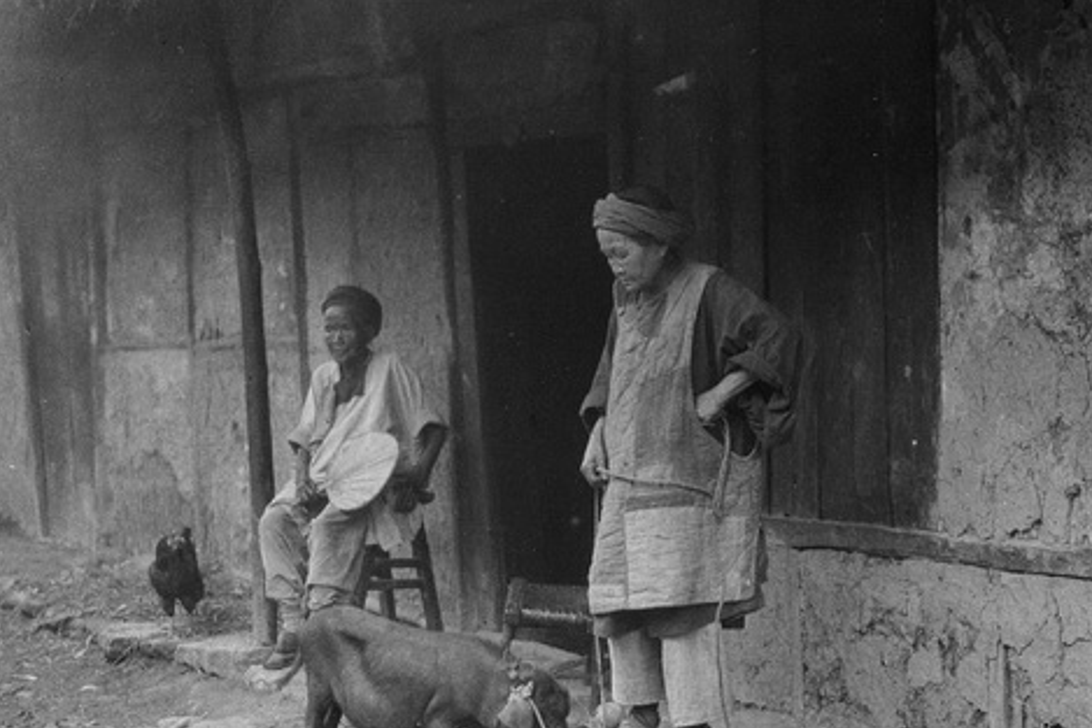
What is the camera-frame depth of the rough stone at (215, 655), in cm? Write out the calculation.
Edge pixels: (174, 662), (268, 651)
Real span across the line of sight ≈ 40.0 cm
Apparent span = √((268 − 174)² + (662 − 651)²) = 95 px
Focal length ≈ 1910 px
Distance = focal length × real span / apparent span = 1910 × 40.0 / 95 = 804.2 cm
